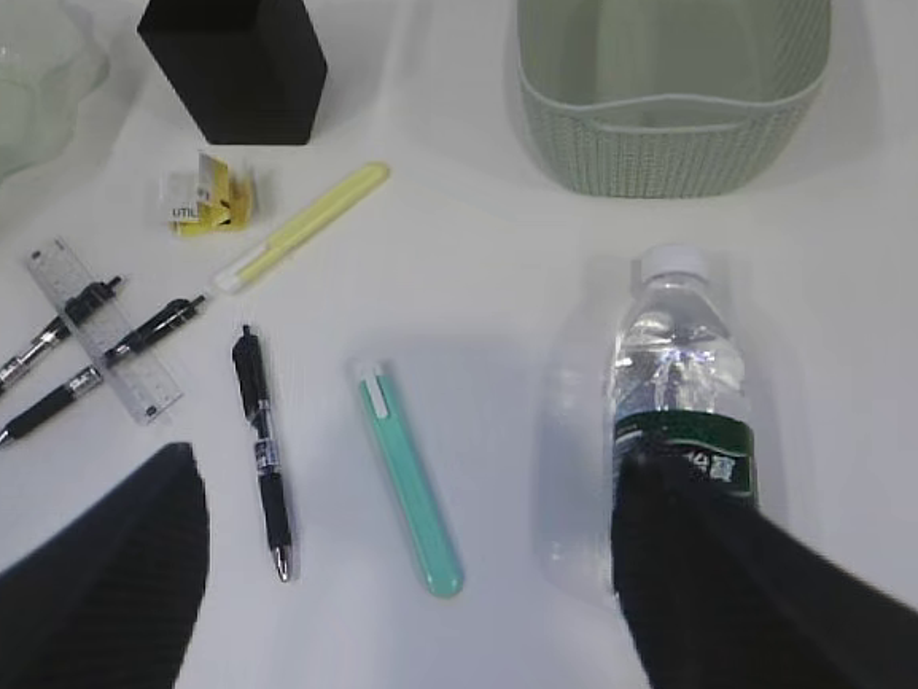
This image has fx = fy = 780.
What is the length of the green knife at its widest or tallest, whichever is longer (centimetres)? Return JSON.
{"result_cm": 13.1}
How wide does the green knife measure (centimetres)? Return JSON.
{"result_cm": 2.0}
